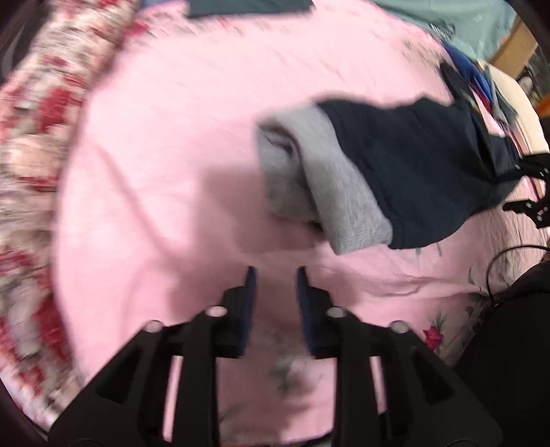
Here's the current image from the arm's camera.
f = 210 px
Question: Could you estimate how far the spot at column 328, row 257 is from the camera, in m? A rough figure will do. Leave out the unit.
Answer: 0.15

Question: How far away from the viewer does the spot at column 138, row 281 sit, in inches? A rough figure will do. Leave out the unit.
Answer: 5

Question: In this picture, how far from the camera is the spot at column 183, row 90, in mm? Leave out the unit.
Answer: 186

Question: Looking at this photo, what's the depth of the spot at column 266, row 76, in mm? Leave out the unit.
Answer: 202

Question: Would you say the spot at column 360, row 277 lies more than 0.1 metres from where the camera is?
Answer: yes

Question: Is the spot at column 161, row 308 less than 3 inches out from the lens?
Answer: no

